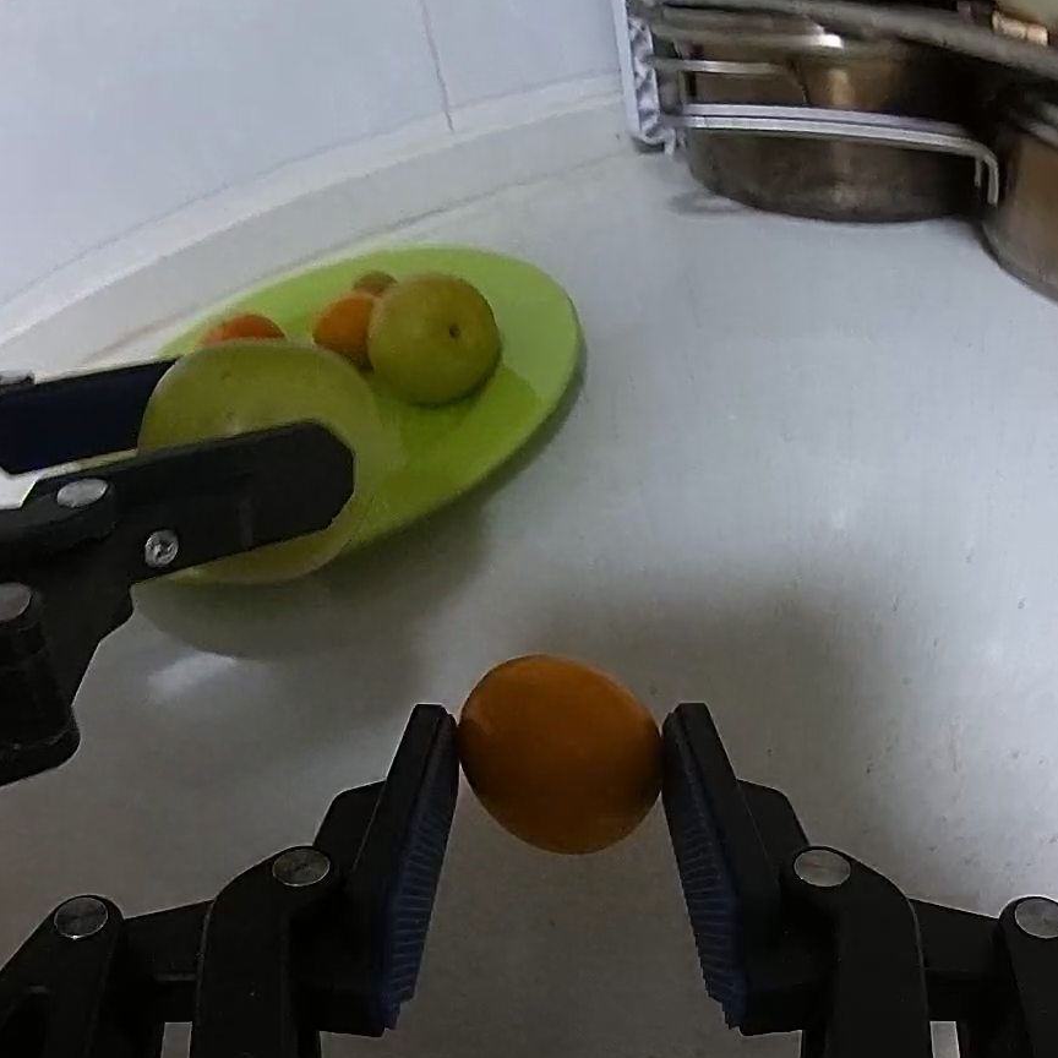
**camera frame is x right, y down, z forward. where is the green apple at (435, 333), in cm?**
(-4.3, -6.5, 25.4)

